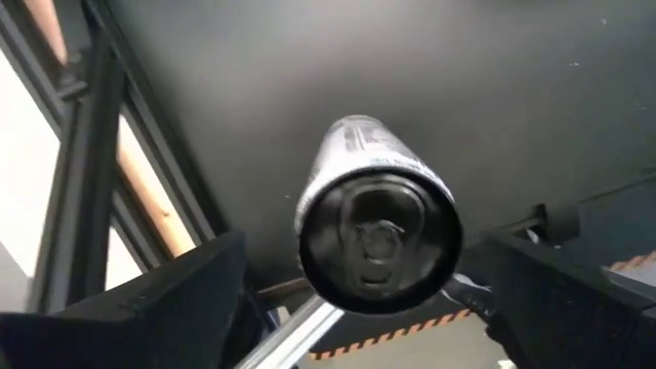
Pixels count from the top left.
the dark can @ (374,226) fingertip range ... 8 millimeters
